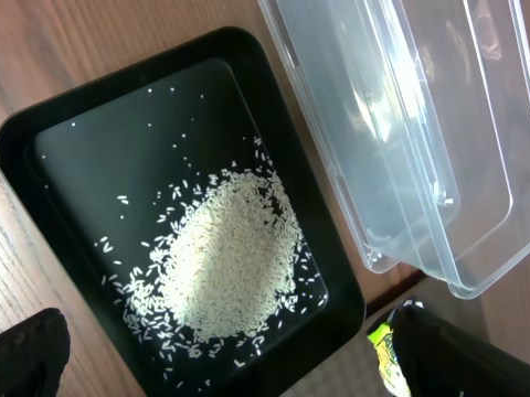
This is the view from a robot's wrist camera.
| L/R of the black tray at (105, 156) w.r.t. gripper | Left |
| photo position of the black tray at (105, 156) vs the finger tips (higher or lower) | Higher |
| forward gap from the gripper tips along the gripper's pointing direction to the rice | 172 mm |
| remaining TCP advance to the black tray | 169 mm |
